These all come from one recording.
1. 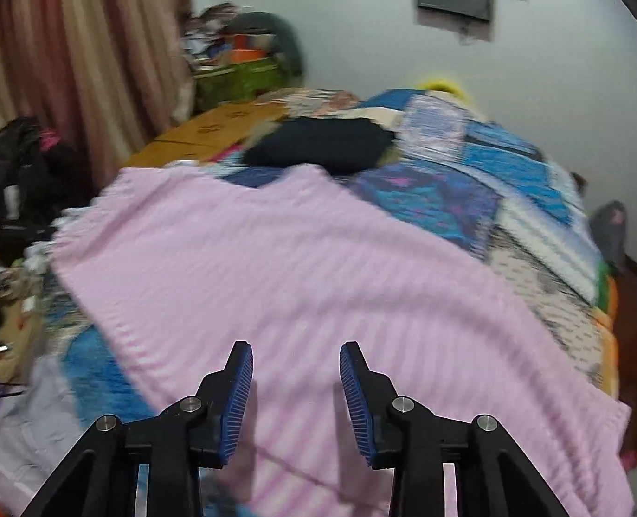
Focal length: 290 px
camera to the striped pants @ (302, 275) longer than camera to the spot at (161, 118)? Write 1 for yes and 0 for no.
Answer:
0
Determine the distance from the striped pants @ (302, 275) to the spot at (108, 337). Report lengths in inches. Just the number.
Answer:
6.6
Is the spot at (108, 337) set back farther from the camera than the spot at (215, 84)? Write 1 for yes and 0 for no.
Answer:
0
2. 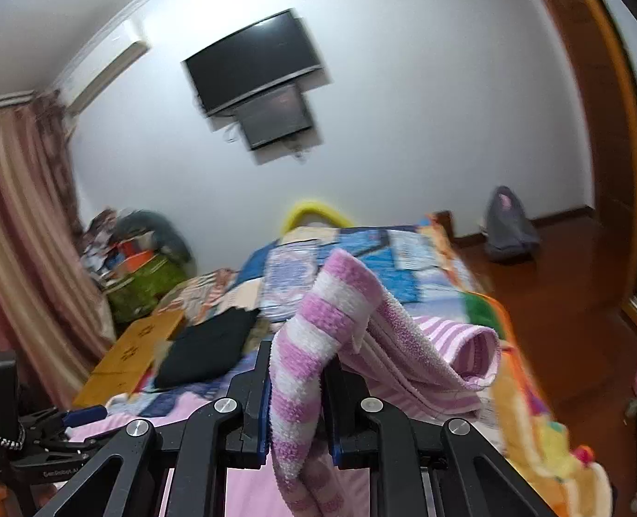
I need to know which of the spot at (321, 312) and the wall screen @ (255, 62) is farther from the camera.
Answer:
wall screen @ (255, 62)
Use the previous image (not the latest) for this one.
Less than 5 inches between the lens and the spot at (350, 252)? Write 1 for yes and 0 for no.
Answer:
0
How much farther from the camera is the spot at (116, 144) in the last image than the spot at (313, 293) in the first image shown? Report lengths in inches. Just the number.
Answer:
55.8
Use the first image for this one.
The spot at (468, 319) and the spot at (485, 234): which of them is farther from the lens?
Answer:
spot at (485, 234)
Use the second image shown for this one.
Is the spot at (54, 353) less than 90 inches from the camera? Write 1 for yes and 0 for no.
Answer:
1
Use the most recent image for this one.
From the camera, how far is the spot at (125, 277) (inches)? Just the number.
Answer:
60.0
